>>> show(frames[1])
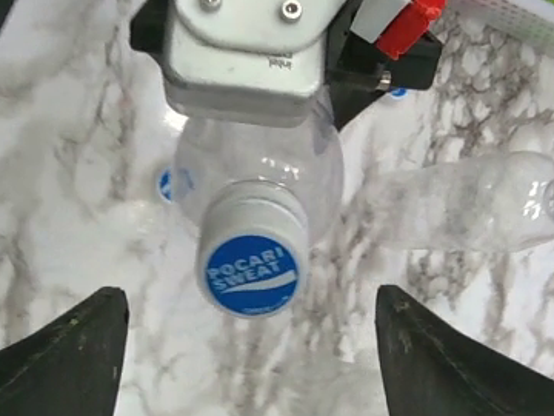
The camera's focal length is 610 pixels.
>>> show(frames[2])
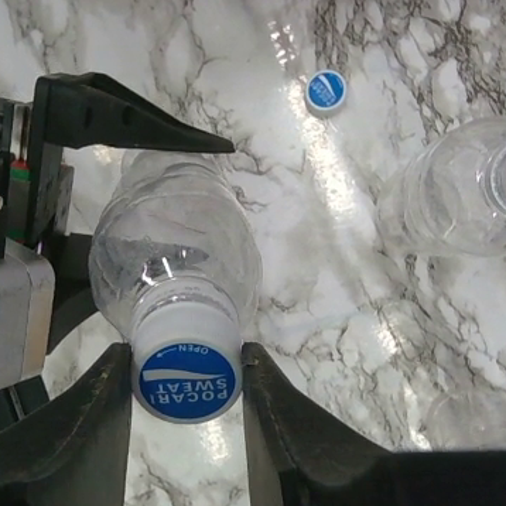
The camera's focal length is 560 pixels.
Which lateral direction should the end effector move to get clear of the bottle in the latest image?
left
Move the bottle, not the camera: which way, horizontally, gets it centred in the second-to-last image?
left
